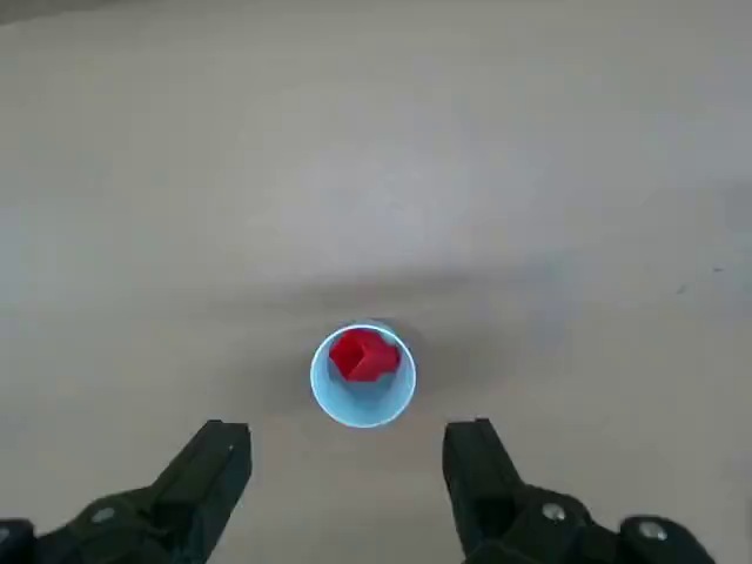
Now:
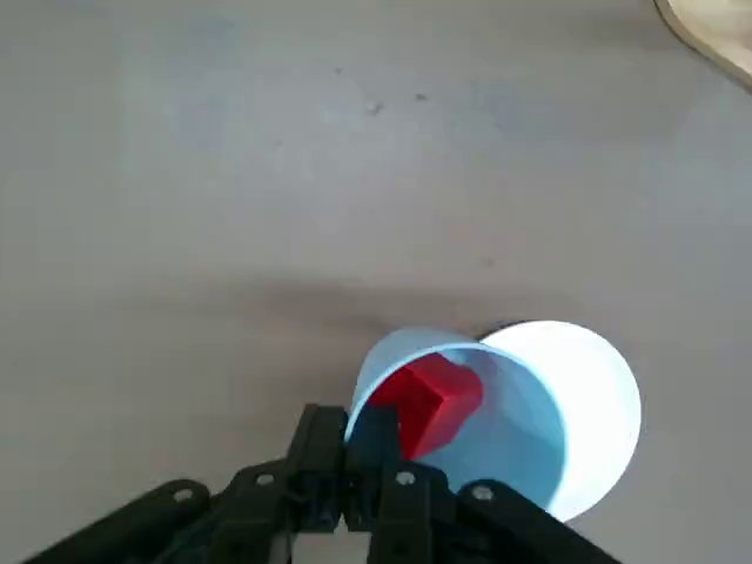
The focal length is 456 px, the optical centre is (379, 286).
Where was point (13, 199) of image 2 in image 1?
[423, 426]
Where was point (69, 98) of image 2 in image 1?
[453, 344]
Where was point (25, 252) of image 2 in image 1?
[435, 462]
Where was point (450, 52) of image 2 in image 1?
[735, 230]
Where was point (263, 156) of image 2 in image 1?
[601, 349]
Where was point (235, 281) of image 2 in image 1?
[594, 449]
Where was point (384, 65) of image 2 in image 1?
[683, 256]
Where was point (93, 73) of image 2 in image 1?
[466, 322]
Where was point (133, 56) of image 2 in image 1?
[493, 302]
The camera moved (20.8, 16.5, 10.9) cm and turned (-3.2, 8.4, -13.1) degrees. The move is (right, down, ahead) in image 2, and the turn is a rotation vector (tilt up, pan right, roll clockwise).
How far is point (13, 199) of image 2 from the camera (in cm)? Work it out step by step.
In image 1: (423, 426)
Lens distortion: small
Corrected for the turn = (423, 426) rotated by (3.2, -8.4, 13.1) degrees = (327, 398)
Parallax in x = 327 - 13 = 314 px
Pixels from centre = 327 - 379 = -52 px
Depth = (focal length * move right - pixels from centre * move ahead) / parallax = (456 * 20.8 - (-52) * 10.9) / 314 = (9484.8 - (-566.8)) / 314 = 10051.6 / 314 = 32.0 cm
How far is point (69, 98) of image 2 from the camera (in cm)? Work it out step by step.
In image 1: (453, 344)
Lens distortion: small
Corrected for the turn = (453, 344) rotated by (3.2, -8.4, 13.1) degrees = (374, 325)
Parallax in x = 374 - 69 = 305 px
Pixels from centre = 374 - 379 = -5 px
Depth = (focal length * move right - pixels from centre * move ahead) / parallax = (456 * 20.8 - (-5) * 10.9) / 305 = (9484.8 - (-54.5)) / 305 = 9539.3 / 305 = 31.3 cm
